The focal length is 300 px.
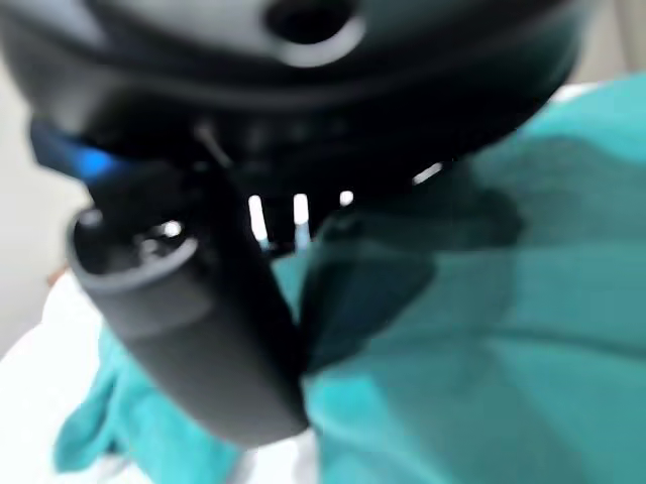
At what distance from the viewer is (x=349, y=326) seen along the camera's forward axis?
79 millimetres

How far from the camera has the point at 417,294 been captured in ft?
0.274

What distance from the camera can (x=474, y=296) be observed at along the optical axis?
0.085 meters

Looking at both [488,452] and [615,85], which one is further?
[615,85]

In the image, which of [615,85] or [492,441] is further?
[615,85]

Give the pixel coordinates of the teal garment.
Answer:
(485, 342)

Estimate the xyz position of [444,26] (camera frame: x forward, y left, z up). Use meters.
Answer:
(0.048, -0.019, 0.036)

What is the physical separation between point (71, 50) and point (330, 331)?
0.075 metres

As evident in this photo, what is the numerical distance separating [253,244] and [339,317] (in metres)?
0.031

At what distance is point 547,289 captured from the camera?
0.274 ft

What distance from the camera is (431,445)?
0.234 feet

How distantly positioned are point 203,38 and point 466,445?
9.7 cm

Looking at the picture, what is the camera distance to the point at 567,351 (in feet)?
0.221

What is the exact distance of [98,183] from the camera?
0.186ft

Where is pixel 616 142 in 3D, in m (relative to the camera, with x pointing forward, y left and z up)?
(0.120, -0.117, 0.044)

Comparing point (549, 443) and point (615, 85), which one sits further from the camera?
point (615, 85)

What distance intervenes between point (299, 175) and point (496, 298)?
0.063 metres

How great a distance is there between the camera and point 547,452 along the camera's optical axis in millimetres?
63
